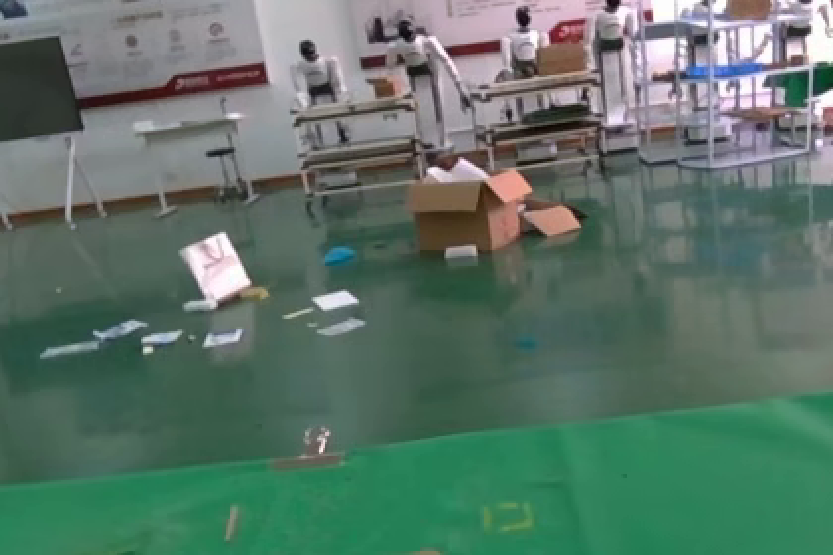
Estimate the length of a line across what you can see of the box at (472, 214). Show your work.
Physical span ≈ 57.7 cm
Endpoints: (415, 221), (515, 209)
Span in the image = √((515 - 415)² + (221 - 209)²) = 101 px
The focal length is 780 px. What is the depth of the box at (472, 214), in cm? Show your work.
Distance = focal length · physical span / span in the image = 780 · 57.7 / 101 = 445.6 cm
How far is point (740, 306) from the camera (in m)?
3.392
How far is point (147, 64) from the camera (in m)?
6.818
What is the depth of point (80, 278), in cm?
508.8
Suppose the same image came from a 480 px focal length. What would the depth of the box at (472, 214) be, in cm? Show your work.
Distance = focal length · physical span / span in the image = 480 · 57.7 / 101 = 274.2 cm
